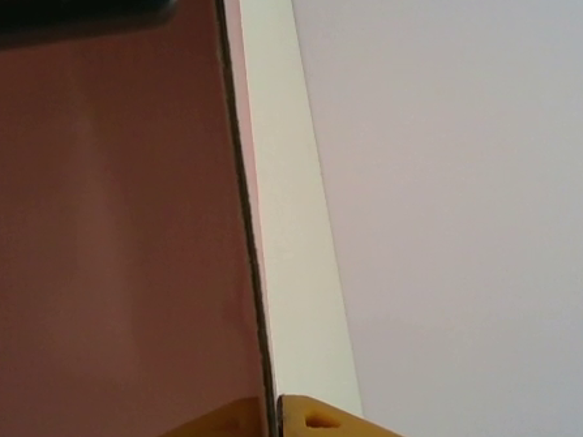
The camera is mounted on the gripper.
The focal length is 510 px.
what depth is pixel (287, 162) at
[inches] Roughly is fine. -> 16 in
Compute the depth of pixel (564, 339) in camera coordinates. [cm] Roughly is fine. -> 47 cm
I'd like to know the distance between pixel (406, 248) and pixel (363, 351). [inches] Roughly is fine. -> 5 in
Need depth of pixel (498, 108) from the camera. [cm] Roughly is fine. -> 45 cm
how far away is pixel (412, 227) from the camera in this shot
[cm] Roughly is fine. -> 49 cm
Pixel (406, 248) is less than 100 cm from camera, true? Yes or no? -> yes
